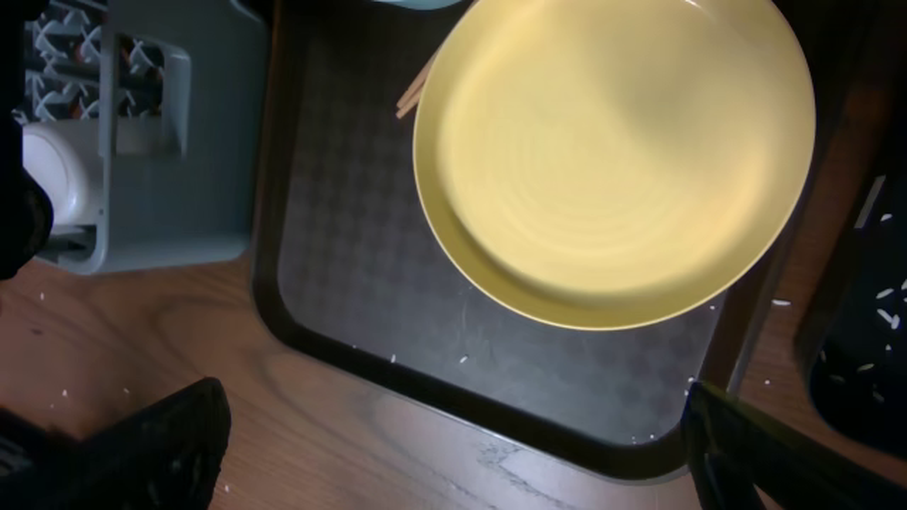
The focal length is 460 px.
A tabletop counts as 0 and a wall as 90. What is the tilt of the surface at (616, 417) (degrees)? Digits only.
1
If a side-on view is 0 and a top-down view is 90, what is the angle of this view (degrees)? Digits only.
69
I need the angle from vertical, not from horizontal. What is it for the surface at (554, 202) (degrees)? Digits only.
90
